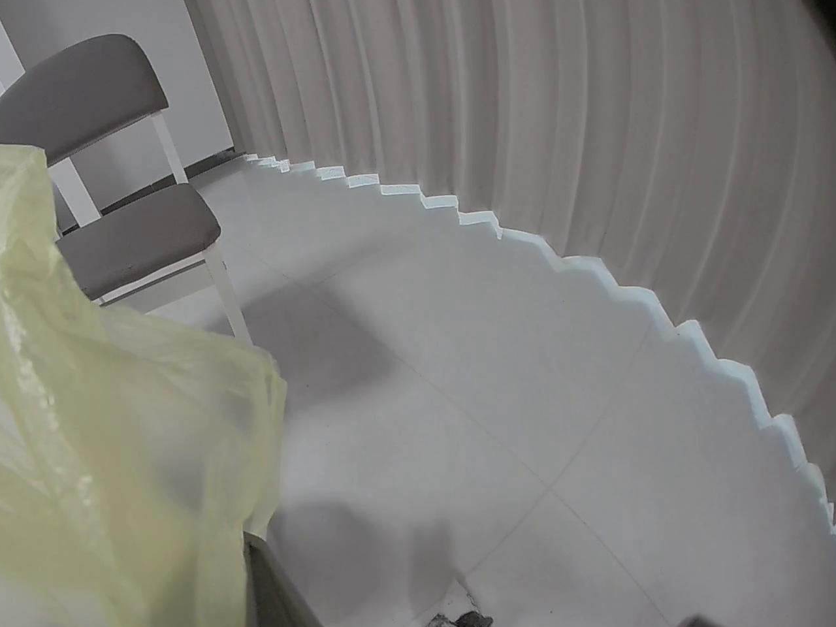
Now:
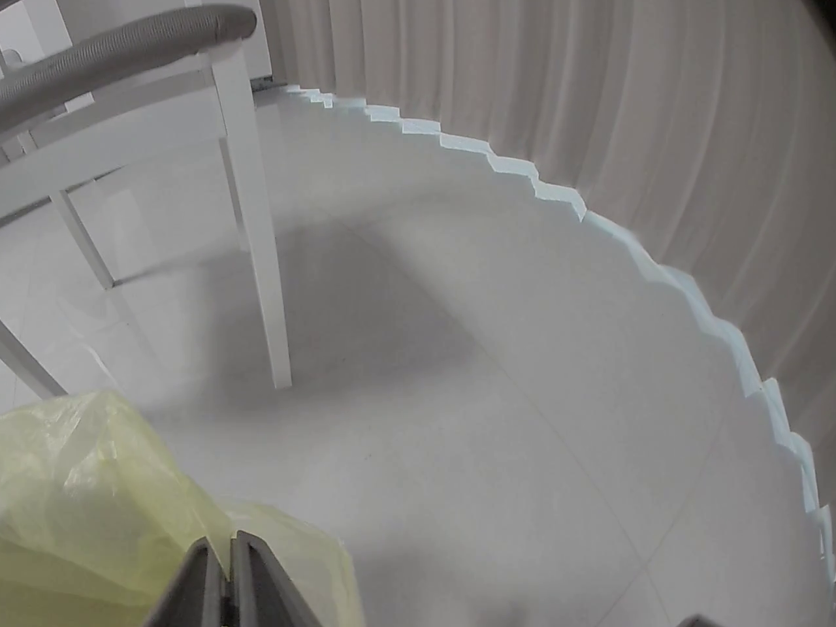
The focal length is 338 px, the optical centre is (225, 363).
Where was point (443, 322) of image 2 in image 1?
[374, 348]
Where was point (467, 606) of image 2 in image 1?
[403, 526]
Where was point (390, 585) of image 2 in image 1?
[349, 519]
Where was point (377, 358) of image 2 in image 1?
[329, 381]
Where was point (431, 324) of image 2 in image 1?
[365, 351]
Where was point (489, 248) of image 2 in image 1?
[411, 284]
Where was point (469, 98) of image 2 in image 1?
[395, 152]
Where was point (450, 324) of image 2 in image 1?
[379, 348]
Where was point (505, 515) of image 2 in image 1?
[423, 467]
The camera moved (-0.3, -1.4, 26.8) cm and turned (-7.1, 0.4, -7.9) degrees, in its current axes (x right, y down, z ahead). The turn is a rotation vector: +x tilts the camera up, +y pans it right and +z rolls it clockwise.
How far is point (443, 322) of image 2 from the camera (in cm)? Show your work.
Match in image 1: (374, 348)
Lens distortion: too large to triangulate
Estimated depth: about 50.5 cm
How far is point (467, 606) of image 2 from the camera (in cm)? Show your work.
Match in image 1: (403, 526)
Lens distortion: too large to triangulate
Estimated depth: about 27.2 cm
